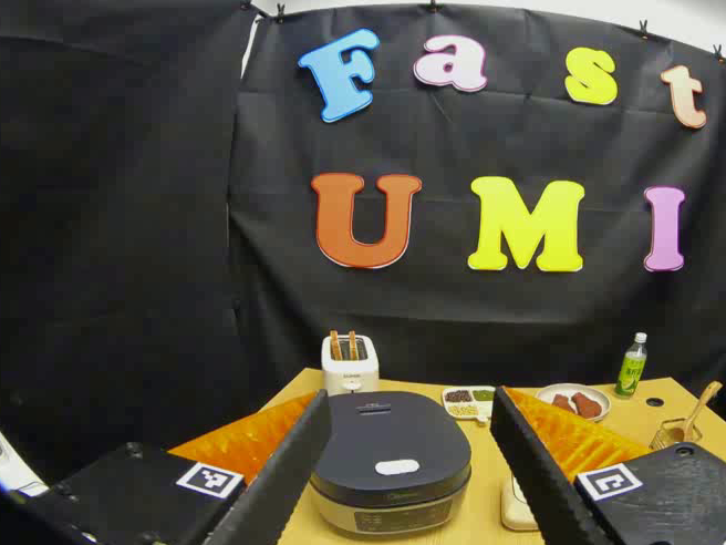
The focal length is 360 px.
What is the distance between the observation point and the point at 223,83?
869 millimetres

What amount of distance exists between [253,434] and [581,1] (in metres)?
1.523

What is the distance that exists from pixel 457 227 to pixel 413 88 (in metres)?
0.488

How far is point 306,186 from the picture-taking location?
0.986 metres

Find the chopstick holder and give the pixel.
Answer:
(672,435)

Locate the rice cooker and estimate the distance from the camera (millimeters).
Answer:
(390,462), 328 millimeters

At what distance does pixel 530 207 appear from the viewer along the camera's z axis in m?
0.871

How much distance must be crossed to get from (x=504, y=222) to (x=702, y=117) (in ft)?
2.708

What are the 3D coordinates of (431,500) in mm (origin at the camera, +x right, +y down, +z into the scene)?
(55, 267, 288)

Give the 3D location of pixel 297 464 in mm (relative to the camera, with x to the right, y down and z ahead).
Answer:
(-25, 73, 101)

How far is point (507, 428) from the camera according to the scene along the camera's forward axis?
11.7cm

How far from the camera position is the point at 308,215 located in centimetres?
99.1

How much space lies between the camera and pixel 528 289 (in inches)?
35.19

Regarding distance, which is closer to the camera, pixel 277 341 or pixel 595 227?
pixel 595 227

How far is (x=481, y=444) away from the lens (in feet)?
1.991

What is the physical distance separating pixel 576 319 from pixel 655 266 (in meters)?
0.304

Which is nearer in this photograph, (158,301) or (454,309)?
(158,301)

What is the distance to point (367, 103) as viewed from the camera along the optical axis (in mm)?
924
